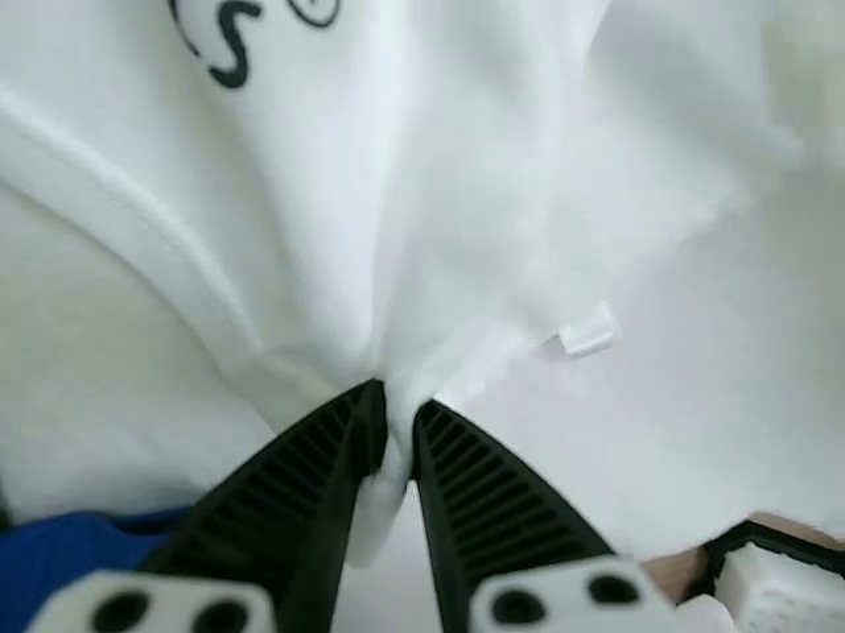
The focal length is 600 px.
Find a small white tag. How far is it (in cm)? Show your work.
Pixel: (597, 332)
Opposite edges: (563, 345), (614, 320)
Size in pixels = √((614 − 563)² + (345 − 320)²) = 57 px
True size ≈ 1.4 cm
Depth = focal length × true size / size in pixels = 600 × 1.4 / 57 = 14.7 cm
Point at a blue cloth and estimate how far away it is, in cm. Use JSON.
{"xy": [48, 553], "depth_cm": 16.0}
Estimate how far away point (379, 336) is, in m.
0.150
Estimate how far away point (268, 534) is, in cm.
9.1
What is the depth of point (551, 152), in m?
0.142
